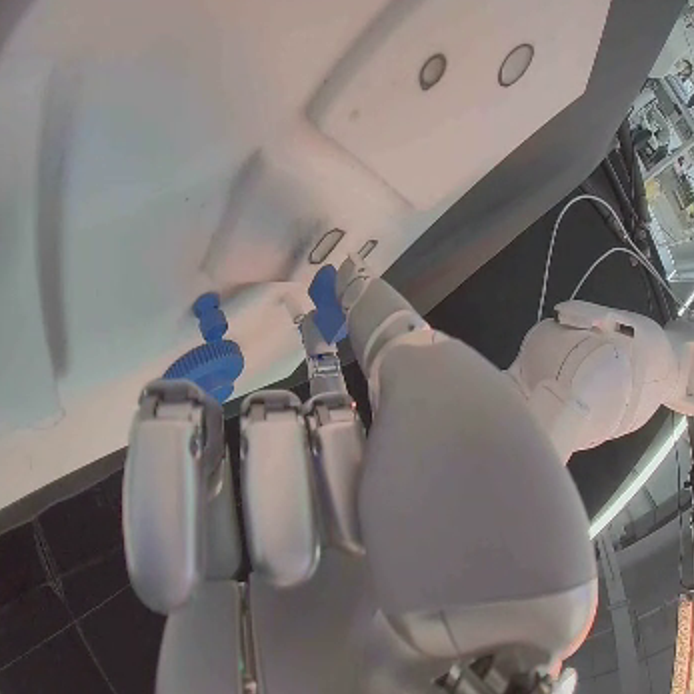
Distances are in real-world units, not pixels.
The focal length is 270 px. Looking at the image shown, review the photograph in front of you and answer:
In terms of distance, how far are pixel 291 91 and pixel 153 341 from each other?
11.3 centimetres

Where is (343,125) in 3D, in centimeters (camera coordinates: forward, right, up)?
(8.4, -0.3, 6.2)

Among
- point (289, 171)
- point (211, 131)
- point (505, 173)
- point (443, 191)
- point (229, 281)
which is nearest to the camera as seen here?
point (211, 131)

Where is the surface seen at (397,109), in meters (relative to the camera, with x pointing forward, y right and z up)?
(0.088, 0.016, 0.073)

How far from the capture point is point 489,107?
0.353ft

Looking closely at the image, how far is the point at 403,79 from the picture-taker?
0.077 meters

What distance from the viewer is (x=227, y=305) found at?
0.145m

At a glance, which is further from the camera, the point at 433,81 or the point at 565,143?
the point at 565,143

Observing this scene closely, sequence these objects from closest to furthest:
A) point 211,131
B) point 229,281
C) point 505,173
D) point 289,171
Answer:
point 211,131, point 289,171, point 229,281, point 505,173

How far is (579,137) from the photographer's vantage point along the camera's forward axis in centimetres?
19.2

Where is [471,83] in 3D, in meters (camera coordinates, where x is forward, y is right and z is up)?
(0.089, 0.049, 0.093)

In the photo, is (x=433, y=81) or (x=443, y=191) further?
(x=443, y=191)

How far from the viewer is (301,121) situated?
0.272 feet

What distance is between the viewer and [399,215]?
0.551 feet

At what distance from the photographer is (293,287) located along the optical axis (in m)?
0.178

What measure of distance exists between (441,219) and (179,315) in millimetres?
205

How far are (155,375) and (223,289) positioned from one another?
0.066 metres

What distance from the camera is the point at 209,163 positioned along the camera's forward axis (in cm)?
7.6

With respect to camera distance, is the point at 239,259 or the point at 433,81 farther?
the point at 239,259

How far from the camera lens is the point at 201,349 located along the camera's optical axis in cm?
15.8

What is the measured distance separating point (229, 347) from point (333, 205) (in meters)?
0.101

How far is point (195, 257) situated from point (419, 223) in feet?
0.526

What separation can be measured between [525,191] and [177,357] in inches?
14.76
